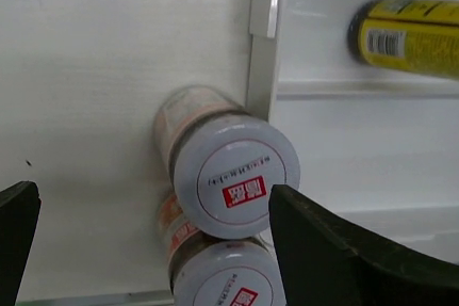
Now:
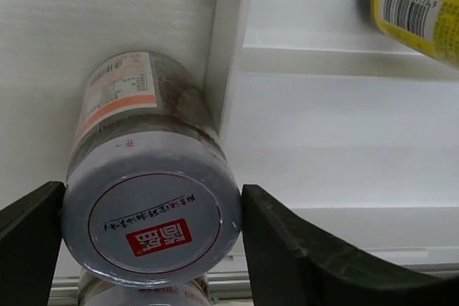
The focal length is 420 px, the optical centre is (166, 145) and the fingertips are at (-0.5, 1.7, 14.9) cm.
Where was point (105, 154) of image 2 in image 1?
[207, 131]
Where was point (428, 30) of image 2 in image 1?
[400, 50]
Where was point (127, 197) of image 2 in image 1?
[224, 159]
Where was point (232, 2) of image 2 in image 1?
[269, 45]
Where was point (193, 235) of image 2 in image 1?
[267, 190]
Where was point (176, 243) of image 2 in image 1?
[255, 197]
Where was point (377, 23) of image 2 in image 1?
[365, 57]
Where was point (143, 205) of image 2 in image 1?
[235, 164]
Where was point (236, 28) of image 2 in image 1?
[274, 60]
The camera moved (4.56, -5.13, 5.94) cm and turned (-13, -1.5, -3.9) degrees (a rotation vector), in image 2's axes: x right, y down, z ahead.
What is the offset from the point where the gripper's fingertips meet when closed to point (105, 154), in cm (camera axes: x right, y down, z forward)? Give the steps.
Same point in image 1: (207, 131)
Lens distortion: small
With the camera's turn undone = (207, 131) rotated by (13, 1.5, 3.9) degrees = (224, 36)
Parallax in x = 224 - 105 = 119 px
Pixels from centre = 224 - 166 = 58 px
Depth = (focal length × move right - pixels from centre × move ahead) / parallax = (420 × 4.56 - 58 × 5.94) / 119 = (1915.2 - 344.52) / 119 = 1570.68 / 119 = 13.2 cm
Right of the camera = (x - centre x) × depth / focal length = (105 - 166) × 13.2 / 420 = -1.9 cm
Down from the camera = (y - centre y) × depth / focal length = (154 - 145) × 13.2 / 420 = 0.3 cm
Offset = (right, down, depth) - fingertips = (-1.9, 0.3, 13.2) - (-0.5, 1.7, 14.9) = (-1.4, -1.4, -1.7) cm
Would the fingertips close on that exact spot? no
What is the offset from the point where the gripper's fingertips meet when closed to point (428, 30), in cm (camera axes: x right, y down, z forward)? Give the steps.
Same point in image 1: (400, 50)
Lens distortion: small
With the camera's turn undone = (400, 50) rotated by (13, 1.5, 3.9) degrees = (444, -41)
Parallax in y = -41 - 30 = -71 px
Pixels from centre = -41 - 145 = -186 px
Depth = (focal length × move down - pixels from centre × move ahead) / parallax = (420 × (-5.13) - (-186) × 5.94) / (-71) = (-2154.6 - (-1104.84)) / (-71) = -1049.76 / (-71) = 14.8 cm
Right of the camera ≈ 9.4 cm
Down from the camera ≈ -4.1 cm
Offset = (right, down, depth) - fingertips = (9.4, -4.1, 14.8) - (-0.5, 1.7, 14.9) = (9.9, -5.8, -0.1) cm
Would the fingertips close on that exact spot? no
